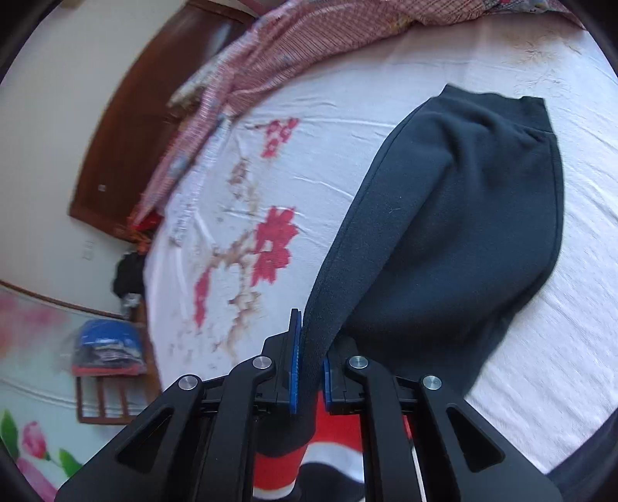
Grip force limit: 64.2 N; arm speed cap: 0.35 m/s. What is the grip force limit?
64.2 N
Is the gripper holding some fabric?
Yes, dark fabric is pinched between its jaws.
From the camera's viewpoint, is point 275,211 closer in than the point at 455,216?
nope
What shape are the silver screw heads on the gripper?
The screw heads are round.
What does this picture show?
A black gripper holds a piece of dark fabric over a white sheet with red flowers, with a wooden headboard and a patterned cloth behind.
